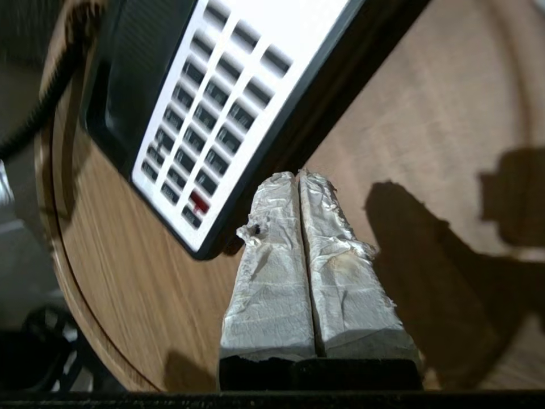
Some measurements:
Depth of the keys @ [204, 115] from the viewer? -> The camera is 0.200 meters from the keys @ [204, 115].
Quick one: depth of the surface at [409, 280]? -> The surface at [409, 280] sits about 0.190 meters away.
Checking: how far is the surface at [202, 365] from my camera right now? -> Looks like 0.279 meters.
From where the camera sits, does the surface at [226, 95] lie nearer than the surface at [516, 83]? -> no
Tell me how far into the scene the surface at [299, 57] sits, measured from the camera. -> Roughly 0.161 meters from the viewpoint.
